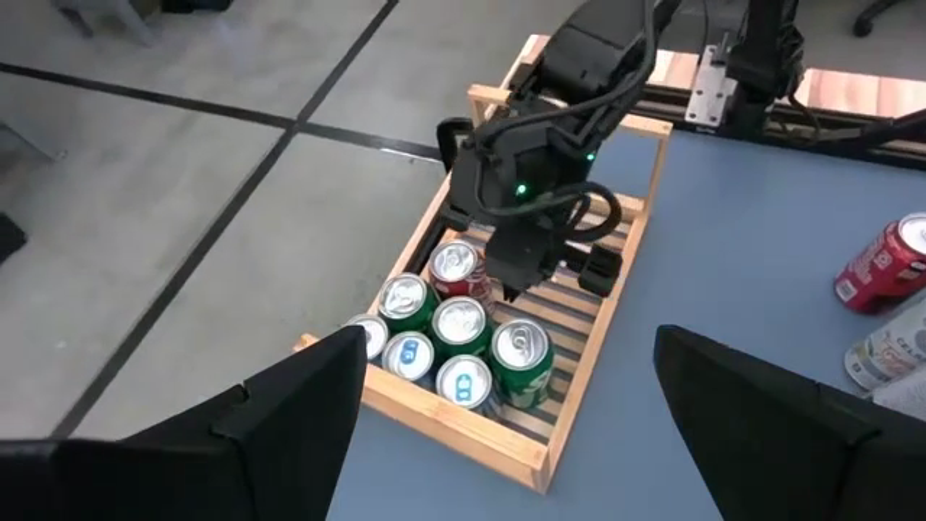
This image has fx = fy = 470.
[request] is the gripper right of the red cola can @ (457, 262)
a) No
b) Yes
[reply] b
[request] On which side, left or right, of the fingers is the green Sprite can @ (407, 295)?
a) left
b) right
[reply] a
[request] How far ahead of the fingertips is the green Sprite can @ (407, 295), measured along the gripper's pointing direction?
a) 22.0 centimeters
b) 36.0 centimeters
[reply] b
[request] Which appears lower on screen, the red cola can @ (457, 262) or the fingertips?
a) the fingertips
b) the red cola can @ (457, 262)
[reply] a
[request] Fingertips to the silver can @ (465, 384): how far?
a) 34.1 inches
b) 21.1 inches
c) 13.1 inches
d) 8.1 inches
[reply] c
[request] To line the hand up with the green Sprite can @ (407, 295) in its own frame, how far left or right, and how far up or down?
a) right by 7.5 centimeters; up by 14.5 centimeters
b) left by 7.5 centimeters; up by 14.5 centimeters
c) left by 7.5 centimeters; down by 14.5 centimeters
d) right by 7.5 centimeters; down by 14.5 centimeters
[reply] c
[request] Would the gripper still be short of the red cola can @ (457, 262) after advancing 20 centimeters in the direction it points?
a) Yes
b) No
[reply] a
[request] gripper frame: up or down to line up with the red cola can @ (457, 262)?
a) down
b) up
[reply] a
